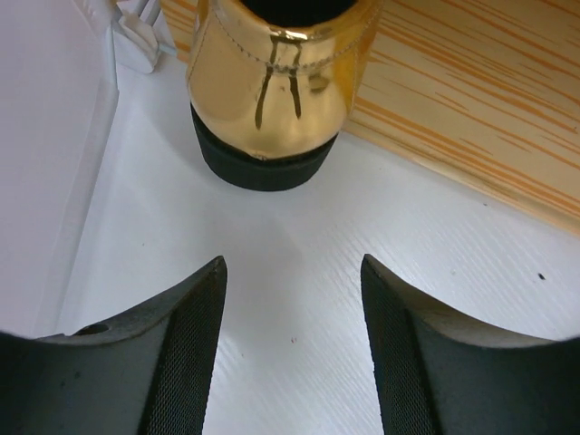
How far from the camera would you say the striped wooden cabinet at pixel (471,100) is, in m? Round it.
Close to 0.21 metres.
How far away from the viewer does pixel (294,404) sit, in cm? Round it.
It's 20 centimetres away.
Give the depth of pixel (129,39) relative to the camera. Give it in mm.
That's 177 millimetres.
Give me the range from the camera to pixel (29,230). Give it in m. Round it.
Around 0.14 metres.
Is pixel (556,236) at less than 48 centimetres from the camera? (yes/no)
Yes
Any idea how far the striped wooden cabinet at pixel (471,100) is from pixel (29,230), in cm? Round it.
I get 24 centimetres.
